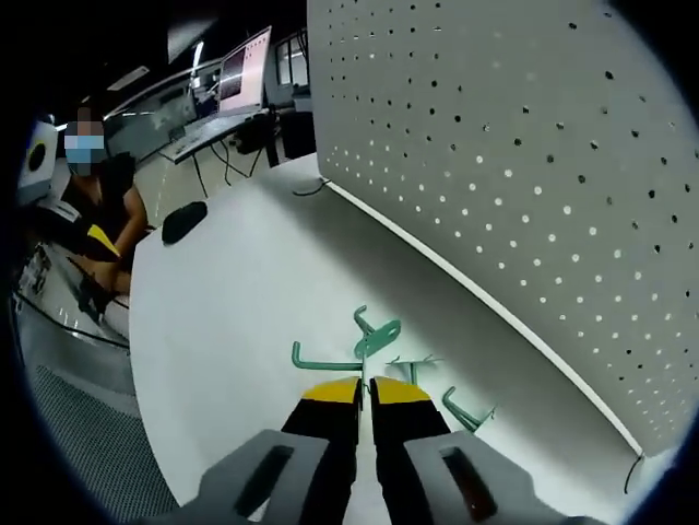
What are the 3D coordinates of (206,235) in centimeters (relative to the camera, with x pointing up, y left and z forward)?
(5.1, 24.2, 29.5)

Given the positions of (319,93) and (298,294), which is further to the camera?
(319,93)

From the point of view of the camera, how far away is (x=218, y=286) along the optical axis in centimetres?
23.1

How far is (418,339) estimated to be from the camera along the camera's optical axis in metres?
0.191

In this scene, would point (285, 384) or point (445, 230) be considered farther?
point (445, 230)

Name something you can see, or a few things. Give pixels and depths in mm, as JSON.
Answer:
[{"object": "pegboard", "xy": [524, 164], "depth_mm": 120}, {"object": "white table", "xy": [240, 317], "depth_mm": 205}]

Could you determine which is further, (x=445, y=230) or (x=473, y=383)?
(x=445, y=230)

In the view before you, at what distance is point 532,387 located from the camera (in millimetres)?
148

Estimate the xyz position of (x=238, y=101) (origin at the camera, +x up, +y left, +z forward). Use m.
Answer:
(0.487, 0.362, 0.465)

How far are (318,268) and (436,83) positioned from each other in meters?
0.216

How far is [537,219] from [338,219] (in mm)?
240

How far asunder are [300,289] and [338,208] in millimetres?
146

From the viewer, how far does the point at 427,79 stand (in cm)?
13.7

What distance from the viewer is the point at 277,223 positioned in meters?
0.304

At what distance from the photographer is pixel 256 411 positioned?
0.478 feet

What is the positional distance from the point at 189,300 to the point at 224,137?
401 mm

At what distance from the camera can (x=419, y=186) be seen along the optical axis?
216 mm

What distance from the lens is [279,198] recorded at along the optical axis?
35.1 centimetres
